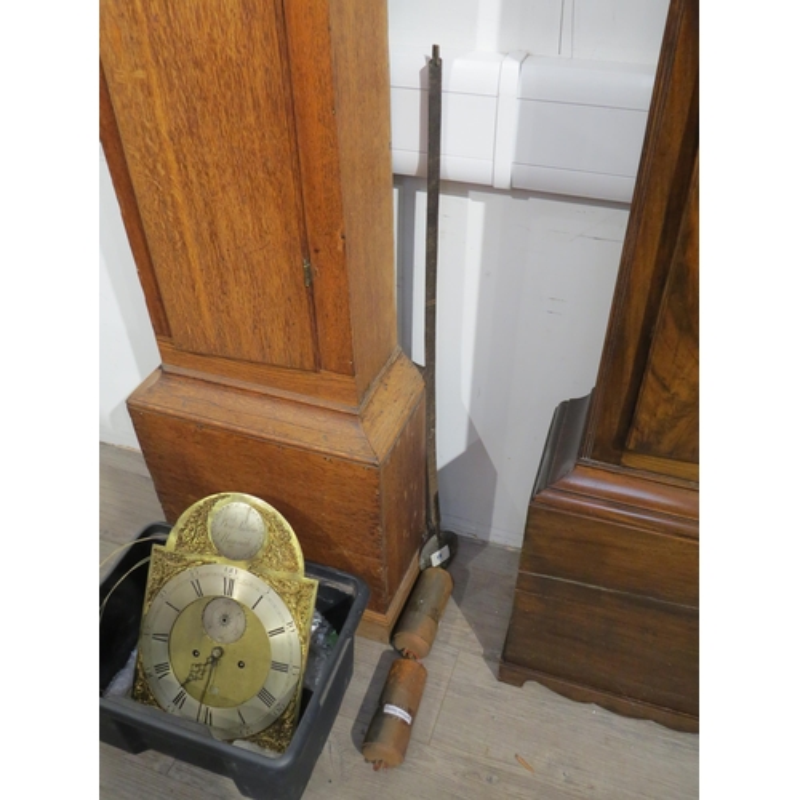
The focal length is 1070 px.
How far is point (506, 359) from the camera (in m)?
1.88
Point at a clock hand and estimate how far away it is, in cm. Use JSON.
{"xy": [210, 672], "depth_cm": 170.4}
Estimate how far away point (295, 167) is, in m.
1.47
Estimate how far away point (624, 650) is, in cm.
173.1
